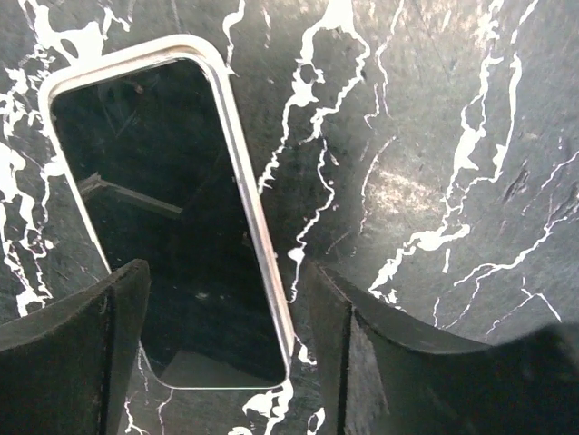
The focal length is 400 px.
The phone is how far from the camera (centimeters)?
That's 15.5 centimeters.
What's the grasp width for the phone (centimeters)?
I'd say 7.9 centimeters.
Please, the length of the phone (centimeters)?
I'd say 16.6 centimeters.
